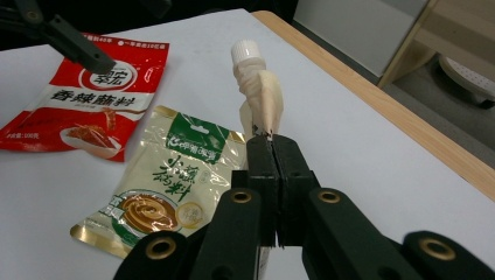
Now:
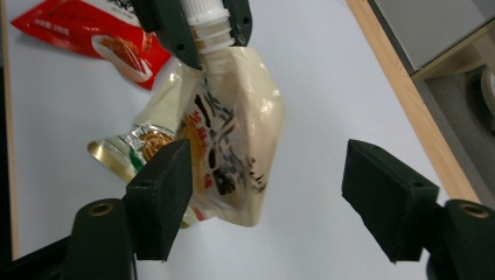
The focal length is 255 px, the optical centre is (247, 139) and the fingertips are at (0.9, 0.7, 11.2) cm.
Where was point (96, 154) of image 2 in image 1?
[80, 236]
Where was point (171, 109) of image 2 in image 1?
[145, 171]
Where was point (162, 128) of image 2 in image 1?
[140, 190]
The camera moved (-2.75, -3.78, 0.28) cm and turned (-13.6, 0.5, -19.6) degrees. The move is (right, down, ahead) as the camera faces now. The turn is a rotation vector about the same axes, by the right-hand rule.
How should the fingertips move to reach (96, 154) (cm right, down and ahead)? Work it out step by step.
In image 1: (80, 236)
Lens distortion: small
With the camera's turn undone = (80, 236) rotated by (13.6, -0.5, 19.6) degrees = (70, 114)
Disparity in y = 114 − 154 = -40 px
Pixels from centre = 114 − 139 = -25 px
Depth = (focal length × move down − pixels from centre × move ahead) / disparity = (255 × (-3.78) − (-25) × 0.28) / (-40) = (-963.9 − (-7)) / (-40) = -956.9 / (-40) = 23.9 cm
Right of the camera = (x − centre x) × depth / focal length = (96 − 247) × 23.9 / 255 = -14.2 cm
Down from the camera = (y − centre y) × depth / focal length = (154 − 139) × 23.9 / 255 = 1.4 cm
From the fingertips = (right, down, depth) − fingertips = (-14.2, 1.4, 23.9) − (0.9, 0.7, 11.2) = (-15.1, 0.7, 12.7) cm
Is that point where the fingertips would close? no
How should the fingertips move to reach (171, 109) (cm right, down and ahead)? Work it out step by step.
In image 1: (145, 171)
Lens distortion: small
With the camera's turn undone = (145, 171) rotated by (13.6, -0.5, 19.6) degrees = (146, 74)
Disparity in y = 74 − 109 = -35 px
Pixels from centre = 74 − 139 = -65 px
Depth = (focal length × move down − pixels from centre × move ahead) / disparity = (255 × (-3.78) − (-65) × 0.28) / (-35) = (-963.9 − (-18.2)) / (-35) = -945.7 / (-35) = 27.0 cm
Right of the camera = (x − centre x) × depth / focal length = (171 − 247) × 27.0 / 255 = -8.0 cm
Down from the camera = (y − centre y) × depth / focal length = (109 − 139) × 27.0 / 255 = -3.2 cm
From the fingertips = (right, down, depth) − fingertips = (-8.0, -3.2, 27.0) − (0.9, 0.7, 11.2) = (-8.9, -3.9, 15.8) cm
Is that point where the fingertips would close? no
